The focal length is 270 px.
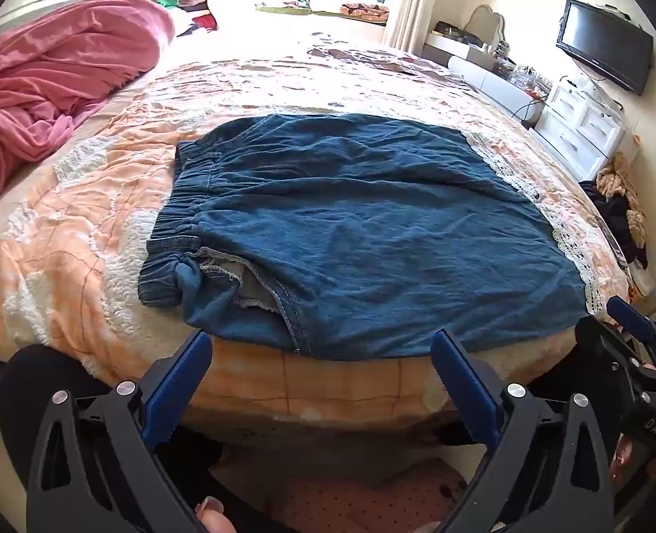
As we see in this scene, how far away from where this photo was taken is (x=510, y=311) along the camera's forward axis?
19.3 centimetres

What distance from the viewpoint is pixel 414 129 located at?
1.216 feet

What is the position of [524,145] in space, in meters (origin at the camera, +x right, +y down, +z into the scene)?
(0.532, -0.318, 0.532)

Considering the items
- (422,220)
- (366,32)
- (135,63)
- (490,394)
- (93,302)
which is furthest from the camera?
(366,32)

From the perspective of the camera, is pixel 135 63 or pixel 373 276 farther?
pixel 135 63

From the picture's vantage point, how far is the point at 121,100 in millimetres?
418

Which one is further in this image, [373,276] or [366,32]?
[366,32]

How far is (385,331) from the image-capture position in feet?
0.546

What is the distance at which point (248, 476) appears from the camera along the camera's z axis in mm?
420

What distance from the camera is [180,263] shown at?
14.9 cm

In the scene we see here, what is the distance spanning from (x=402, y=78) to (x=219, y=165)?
77.6 centimetres

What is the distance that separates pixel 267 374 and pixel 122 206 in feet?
0.680

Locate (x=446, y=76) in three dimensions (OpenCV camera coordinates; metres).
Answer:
(0.519, -0.814, 0.873)

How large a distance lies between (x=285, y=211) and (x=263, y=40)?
4.521 ft

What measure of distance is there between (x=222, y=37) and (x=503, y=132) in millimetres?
1532

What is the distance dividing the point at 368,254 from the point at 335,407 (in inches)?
4.52

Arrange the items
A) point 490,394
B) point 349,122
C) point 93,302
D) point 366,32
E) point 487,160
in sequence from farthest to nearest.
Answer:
point 366,32 > point 487,160 > point 349,122 > point 93,302 > point 490,394

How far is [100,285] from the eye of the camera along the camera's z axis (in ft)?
0.492

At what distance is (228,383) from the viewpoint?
0.513 feet

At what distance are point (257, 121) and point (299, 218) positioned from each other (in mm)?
178

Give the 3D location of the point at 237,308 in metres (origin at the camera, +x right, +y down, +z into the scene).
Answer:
(-0.051, 0.024, 0.148)

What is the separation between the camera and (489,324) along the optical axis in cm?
18.4

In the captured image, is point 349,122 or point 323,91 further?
point 323,91
